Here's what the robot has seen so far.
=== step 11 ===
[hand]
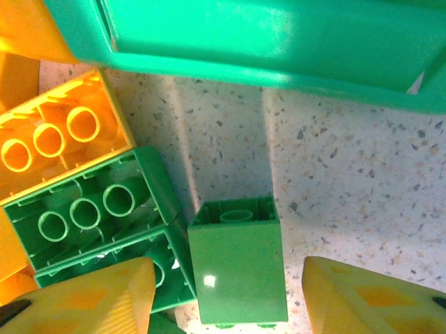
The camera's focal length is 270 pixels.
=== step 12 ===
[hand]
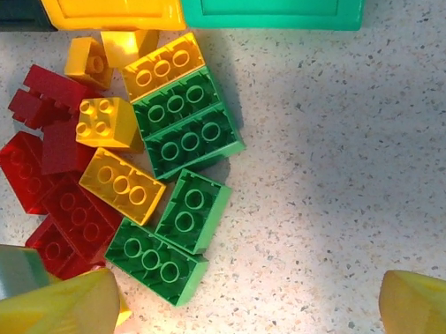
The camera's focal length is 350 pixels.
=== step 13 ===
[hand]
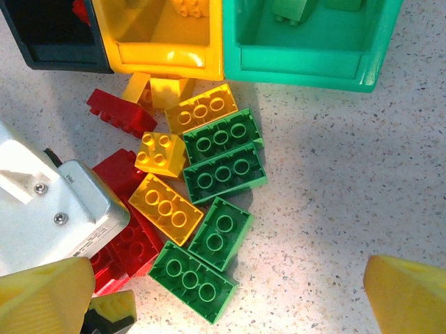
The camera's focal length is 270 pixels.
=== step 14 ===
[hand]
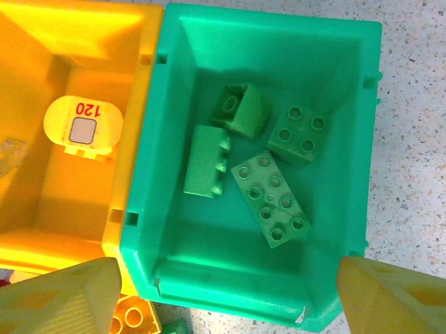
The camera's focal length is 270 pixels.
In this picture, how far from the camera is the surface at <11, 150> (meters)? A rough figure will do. 0.19 meters.
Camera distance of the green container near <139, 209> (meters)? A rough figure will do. Its depth is about 0.14 meters.
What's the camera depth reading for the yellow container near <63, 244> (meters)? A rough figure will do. The depth is 0.19 meters.
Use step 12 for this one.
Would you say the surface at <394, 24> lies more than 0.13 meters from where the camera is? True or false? True
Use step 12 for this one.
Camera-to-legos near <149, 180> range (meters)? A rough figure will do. The depth is 0.25 meters.
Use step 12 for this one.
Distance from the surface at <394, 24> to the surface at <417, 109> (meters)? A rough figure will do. Just about 0.06 meters.
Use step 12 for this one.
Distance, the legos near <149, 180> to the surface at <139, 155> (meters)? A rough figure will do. Best guess: 0.04 meters.
